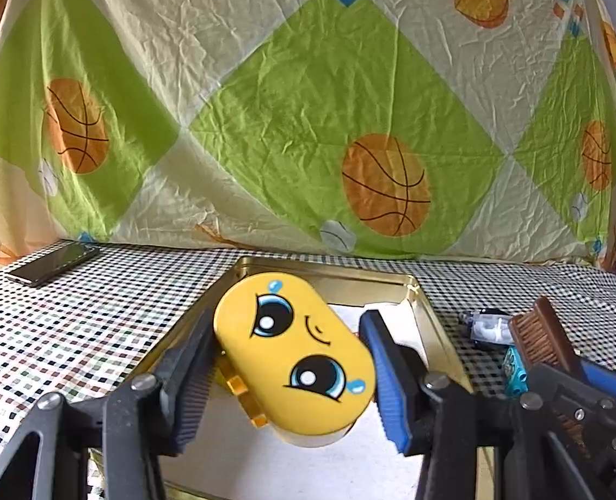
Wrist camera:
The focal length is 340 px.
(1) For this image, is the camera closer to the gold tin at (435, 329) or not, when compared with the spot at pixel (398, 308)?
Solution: Yes.
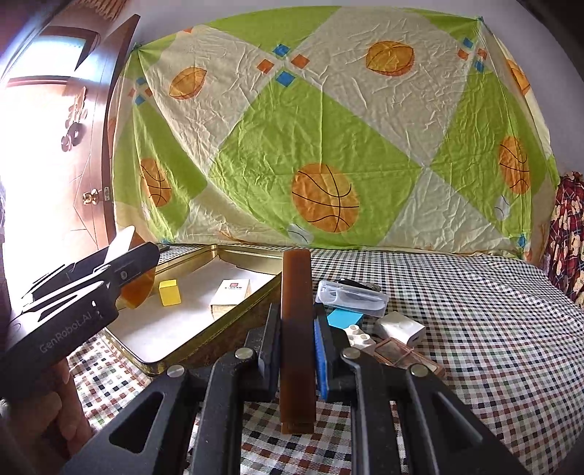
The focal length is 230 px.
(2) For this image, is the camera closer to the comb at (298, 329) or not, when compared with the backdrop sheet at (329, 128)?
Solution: Yes.
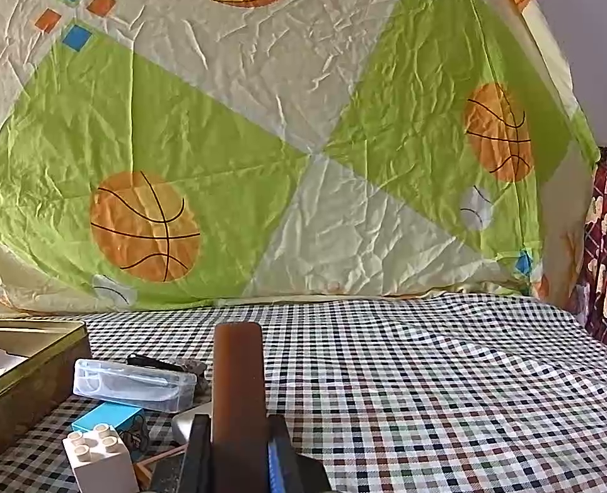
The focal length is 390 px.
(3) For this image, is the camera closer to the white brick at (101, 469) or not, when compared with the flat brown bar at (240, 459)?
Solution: No.
